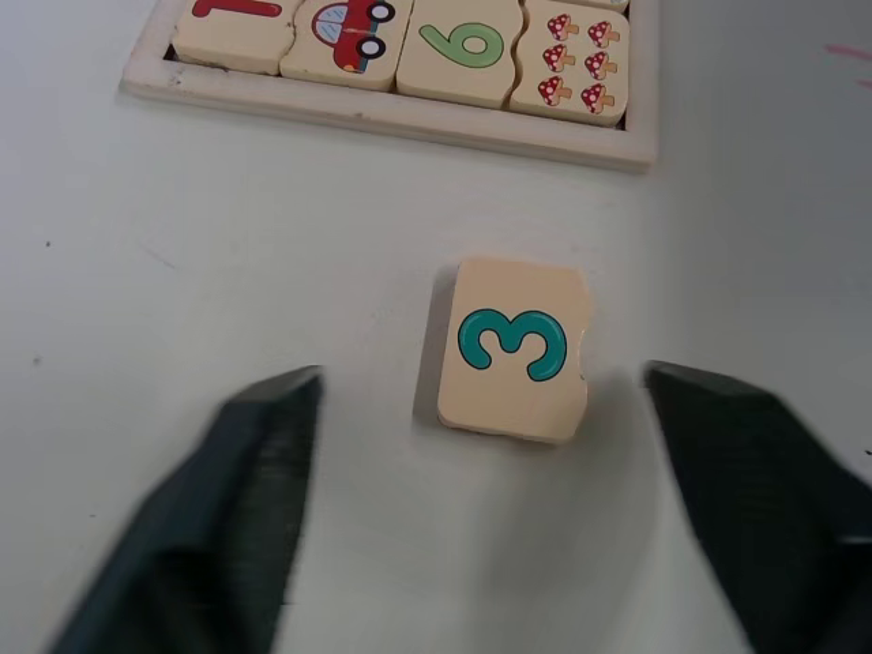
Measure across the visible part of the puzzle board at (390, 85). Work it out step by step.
Real size ≈ 12.8 cm
Endpoints: (124, 85), (656, 85)
Size in pixels = 656 - 124 = 532 px
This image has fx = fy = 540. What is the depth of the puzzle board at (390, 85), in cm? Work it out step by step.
Depth = focal length * real size / size in pixels = 540 * 12.8 / 532 = 13.0 cm
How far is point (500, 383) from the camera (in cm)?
10.0
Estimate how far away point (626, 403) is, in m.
0.104
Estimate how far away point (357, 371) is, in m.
0.103
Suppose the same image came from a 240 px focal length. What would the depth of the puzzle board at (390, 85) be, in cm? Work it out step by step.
Depth = focal length * real size / size in pixels = 240 * 12.8 / 532 = 5.8 cm
